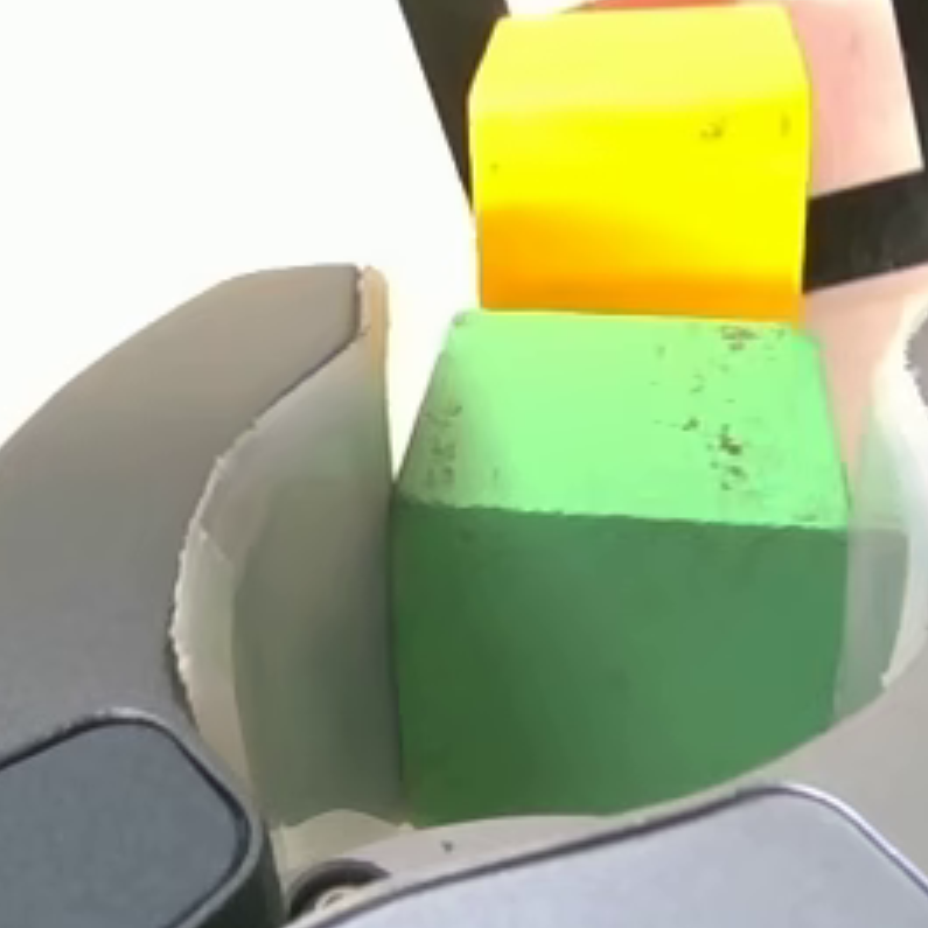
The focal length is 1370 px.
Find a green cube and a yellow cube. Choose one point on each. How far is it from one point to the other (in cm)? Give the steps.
Green cube: at (607, 544), depth ≈ 11.0 cm
Yellow cube: at (646, 162), depth ≈ 16.2 cm
Gap in the image plane ≈ 4.2 cm
Depth gap = 16.2 − 11.0 = 5.2 cm
Straight-line distance = √(gap in the image plane² + depth gap²) = √(4.2² + 5.2²) = 6.7 cm
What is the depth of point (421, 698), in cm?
11.8
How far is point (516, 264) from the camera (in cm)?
17.0
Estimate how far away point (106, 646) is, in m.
0.078
